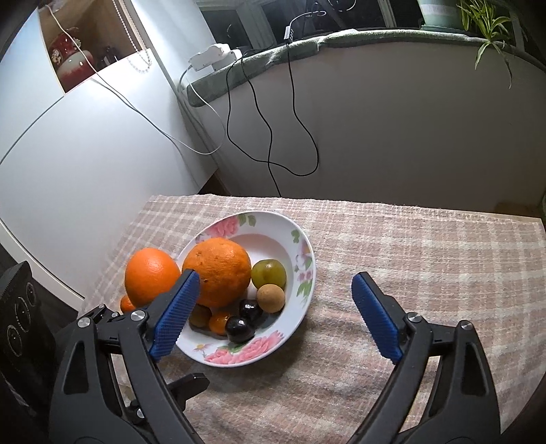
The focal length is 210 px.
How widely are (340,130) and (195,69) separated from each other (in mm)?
452

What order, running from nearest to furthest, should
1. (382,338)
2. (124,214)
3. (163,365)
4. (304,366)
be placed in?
(382,338) < (304,366) < (163,365) < (124,214)

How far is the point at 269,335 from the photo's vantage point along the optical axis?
0.156 m

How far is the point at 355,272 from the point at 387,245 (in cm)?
4.7

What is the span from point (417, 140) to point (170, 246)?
22.16 inches

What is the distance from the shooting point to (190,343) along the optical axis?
0.546 feet

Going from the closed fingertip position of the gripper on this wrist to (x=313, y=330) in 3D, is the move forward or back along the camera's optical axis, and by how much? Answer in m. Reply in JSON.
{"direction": "forward", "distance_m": 0.039}

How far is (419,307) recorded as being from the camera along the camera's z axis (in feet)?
0.465

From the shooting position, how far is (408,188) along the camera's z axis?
0.490 metres

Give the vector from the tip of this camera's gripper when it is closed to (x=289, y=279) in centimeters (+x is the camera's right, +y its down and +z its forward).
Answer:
(1.3, 2.4, 6.6)

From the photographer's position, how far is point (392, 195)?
533 millimetres

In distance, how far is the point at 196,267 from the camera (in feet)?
0.592

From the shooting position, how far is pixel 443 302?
0.433 ft

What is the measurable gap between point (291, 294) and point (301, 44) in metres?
0.456

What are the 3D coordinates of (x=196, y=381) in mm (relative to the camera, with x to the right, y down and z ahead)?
(-45, 95, 87)

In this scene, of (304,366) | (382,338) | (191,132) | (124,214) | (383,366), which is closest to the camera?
(382,338)

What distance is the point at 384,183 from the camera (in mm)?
518

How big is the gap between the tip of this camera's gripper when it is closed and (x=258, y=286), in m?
0.070

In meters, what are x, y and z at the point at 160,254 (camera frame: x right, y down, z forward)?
(-0.115, 0.039, 0.189)

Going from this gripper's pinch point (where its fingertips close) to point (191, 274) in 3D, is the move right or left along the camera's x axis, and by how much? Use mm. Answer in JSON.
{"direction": "left", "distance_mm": 46}

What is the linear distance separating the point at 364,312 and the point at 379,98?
17.26 inches

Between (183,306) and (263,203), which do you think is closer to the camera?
(183,306)

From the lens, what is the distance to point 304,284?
0.172m

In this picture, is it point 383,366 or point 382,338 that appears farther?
point 383,366

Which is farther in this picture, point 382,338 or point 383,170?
point 383,170

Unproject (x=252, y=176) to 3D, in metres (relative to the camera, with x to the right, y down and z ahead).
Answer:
(-0.073, -0.133, 0.687)

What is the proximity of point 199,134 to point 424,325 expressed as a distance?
742mm
